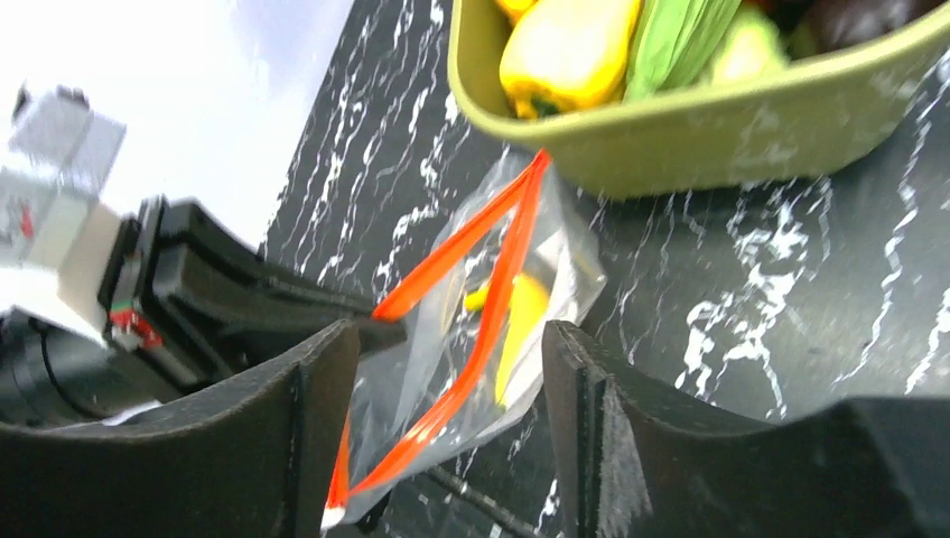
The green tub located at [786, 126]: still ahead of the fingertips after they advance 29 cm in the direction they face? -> no
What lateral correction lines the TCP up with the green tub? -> Roughly 17.3 cm to the right.
